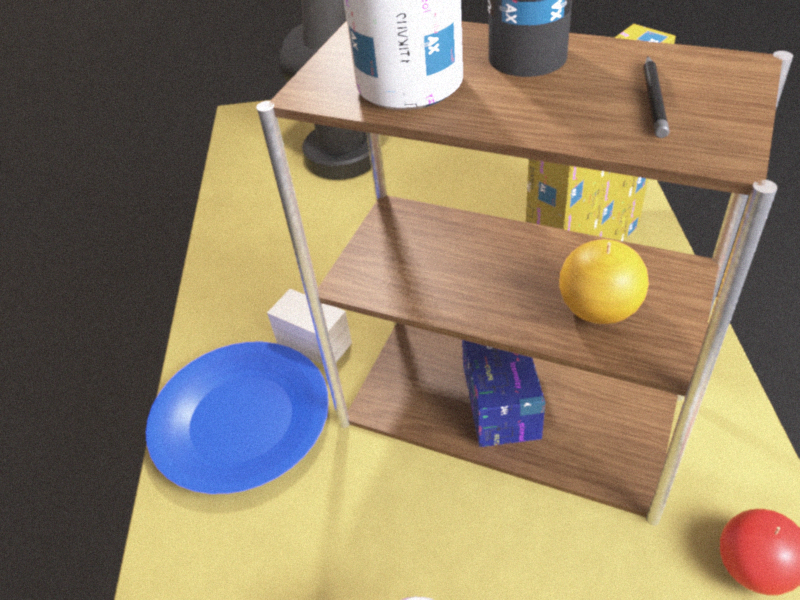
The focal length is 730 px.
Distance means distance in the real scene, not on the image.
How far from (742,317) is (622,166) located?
151.2cm

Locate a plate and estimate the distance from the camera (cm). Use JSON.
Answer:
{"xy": [237, 417], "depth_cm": 86.0}

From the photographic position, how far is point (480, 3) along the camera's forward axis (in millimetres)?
3112

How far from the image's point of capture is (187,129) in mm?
2622

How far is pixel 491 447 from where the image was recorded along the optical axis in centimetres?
79.7

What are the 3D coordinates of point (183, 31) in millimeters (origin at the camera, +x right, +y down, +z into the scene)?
(-941, -1167, 3178)

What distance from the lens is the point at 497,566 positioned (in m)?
0.713

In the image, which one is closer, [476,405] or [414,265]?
[414,265]

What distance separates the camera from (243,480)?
2.587ft

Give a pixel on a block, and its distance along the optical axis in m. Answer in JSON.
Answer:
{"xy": [300, 327], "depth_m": 0.876}

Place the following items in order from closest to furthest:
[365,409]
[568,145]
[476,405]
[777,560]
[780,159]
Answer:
[568,145], [777,560], [476,405], [365,409], [780,159]

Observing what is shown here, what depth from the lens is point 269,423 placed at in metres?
0.850

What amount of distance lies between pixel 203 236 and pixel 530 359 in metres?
0.563

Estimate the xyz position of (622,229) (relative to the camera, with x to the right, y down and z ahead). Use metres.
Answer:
(0.302, -0.096, 0.993)

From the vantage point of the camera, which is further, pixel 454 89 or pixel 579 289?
pixel 579 289

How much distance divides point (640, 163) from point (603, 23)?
271.6 cm

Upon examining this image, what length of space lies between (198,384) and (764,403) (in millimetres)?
657

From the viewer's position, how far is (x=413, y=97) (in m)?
0.512

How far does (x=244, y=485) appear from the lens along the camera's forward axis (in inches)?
30.77
